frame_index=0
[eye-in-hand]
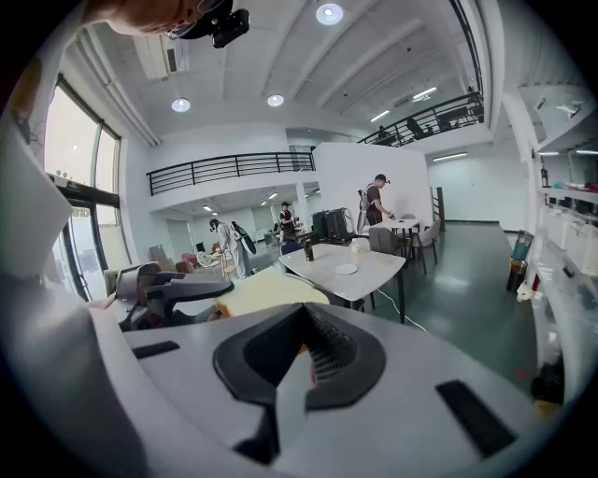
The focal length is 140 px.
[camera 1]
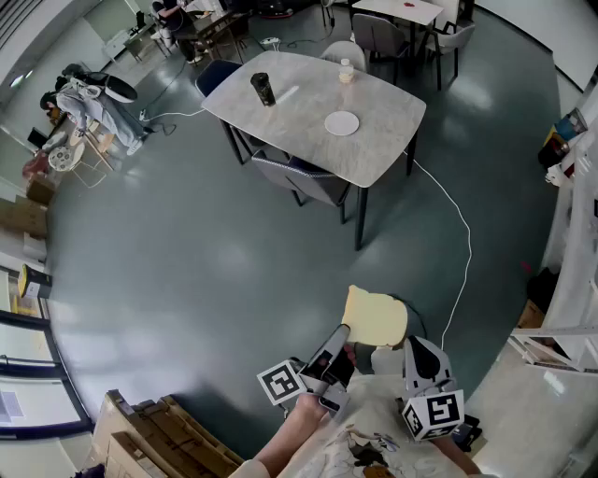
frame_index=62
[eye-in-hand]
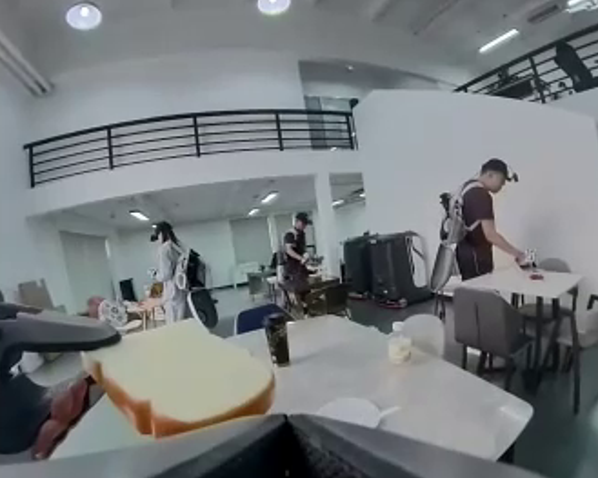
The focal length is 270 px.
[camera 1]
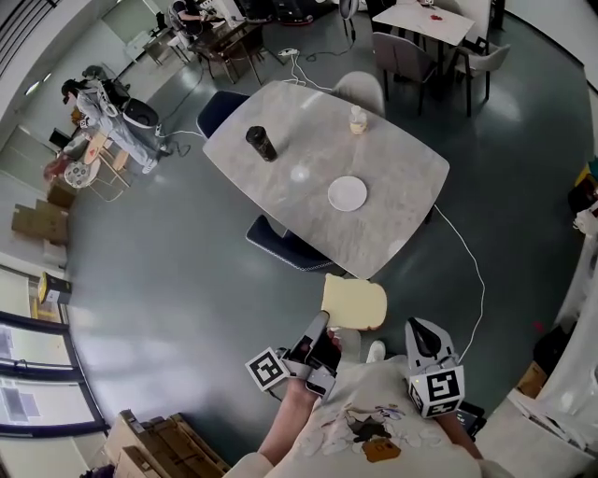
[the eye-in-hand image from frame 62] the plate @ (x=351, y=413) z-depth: 1.8 ft
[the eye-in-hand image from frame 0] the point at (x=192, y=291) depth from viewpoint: 0.4 ft
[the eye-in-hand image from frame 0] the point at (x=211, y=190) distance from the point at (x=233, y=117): 8.8 ft
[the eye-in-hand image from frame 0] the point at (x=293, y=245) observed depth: 5.9 ft
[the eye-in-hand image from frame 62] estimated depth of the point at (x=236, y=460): 0.2 ft
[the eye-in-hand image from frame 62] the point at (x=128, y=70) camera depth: 13.4 ft
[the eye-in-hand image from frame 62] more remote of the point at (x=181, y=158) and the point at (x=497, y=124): the point at (x=181, y=158)
